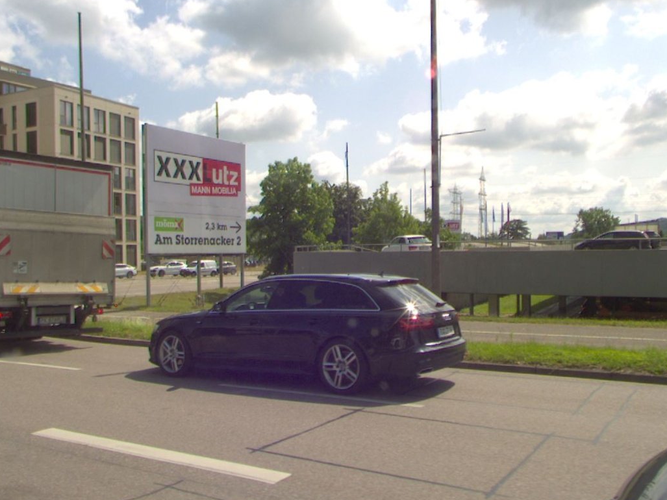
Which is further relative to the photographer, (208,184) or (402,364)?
(208,184)

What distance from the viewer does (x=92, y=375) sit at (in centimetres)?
948

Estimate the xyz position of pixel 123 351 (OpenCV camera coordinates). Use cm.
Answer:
(-410, 190, 1237)

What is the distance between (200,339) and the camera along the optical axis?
29.5ft

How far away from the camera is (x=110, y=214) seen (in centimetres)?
1372

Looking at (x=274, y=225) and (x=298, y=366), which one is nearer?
(x=298, y=366)

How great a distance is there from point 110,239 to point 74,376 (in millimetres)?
4684

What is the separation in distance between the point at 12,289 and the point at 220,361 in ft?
17.5

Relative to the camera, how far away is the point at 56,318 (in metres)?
13.1

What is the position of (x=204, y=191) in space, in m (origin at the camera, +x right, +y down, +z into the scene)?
(-4.79, -2.07, 23.68)

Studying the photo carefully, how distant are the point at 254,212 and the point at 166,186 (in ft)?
54.6

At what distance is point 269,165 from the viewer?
39214 mm

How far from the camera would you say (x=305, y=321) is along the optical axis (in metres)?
8.09

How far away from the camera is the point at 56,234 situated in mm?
12715

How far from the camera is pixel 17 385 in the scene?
869 cm

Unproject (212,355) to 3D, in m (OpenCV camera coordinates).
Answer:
(-1.69, 1.41, 8.85)

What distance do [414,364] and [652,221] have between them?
206ft

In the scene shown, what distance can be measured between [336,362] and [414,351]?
1063 millimetres

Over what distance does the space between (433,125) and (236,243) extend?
11826 millimetres

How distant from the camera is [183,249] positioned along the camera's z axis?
22817mm

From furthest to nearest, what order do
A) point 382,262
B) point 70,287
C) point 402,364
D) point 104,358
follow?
point 382,262 → point 70,287 → point 104,358 → point 402,364

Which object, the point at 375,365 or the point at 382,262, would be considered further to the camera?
the point at 382,262

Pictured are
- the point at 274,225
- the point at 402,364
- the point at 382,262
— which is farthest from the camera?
the point at 274,225
